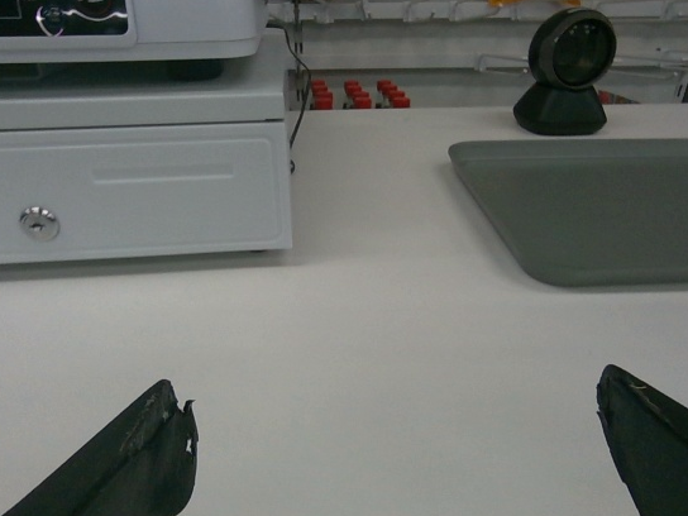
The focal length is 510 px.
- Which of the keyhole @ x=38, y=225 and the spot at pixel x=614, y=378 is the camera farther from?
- the keyhole @ x=38, y=225
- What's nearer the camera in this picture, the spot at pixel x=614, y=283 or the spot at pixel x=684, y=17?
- the spot at pixel x=614, y=283
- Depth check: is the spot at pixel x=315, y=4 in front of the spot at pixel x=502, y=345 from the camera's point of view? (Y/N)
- N
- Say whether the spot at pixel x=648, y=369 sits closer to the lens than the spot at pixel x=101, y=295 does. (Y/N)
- Y
